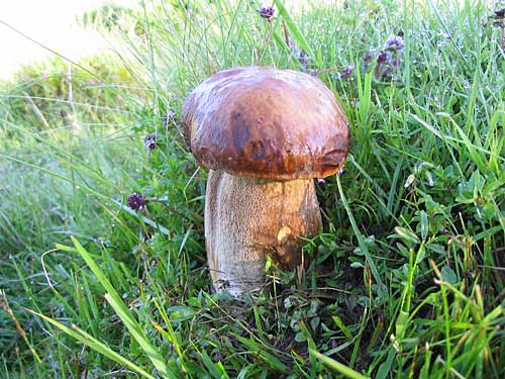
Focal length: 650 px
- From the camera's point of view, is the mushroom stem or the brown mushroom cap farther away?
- the mushroom stem
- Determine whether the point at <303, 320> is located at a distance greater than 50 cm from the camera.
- no
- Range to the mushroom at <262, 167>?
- 39.2 cm
